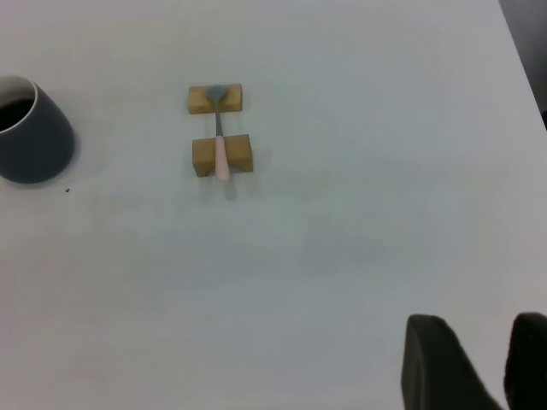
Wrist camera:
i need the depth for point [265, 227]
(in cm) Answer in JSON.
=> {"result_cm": 53.9}
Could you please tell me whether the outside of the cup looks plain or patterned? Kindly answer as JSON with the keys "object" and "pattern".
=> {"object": "cup", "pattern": "plain"}
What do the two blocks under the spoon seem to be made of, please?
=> They seem to be made of wood.
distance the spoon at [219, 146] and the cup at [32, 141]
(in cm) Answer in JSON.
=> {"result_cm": 19.3}
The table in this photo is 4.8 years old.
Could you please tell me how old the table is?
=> The table is 4.8 years old.
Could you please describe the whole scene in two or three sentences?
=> A pale tabletop holds a dark cup at the left edge and a spoon with a pinkish handle resting across two tan blocks. Most of the rest of the table is empty. The dark fingers of a gripper reach in at the bottom right.
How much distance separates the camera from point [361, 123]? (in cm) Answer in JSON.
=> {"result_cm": 60.1}
